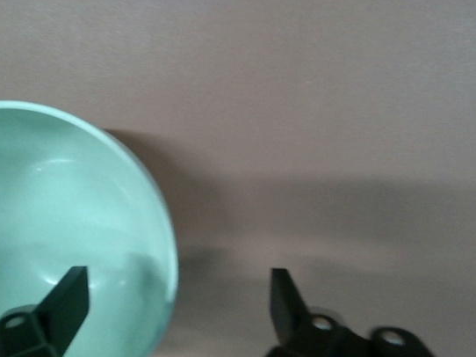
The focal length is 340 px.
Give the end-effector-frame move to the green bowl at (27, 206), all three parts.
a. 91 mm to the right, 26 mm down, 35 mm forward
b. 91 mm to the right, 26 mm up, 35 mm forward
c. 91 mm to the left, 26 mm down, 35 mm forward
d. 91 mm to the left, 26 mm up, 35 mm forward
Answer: d.
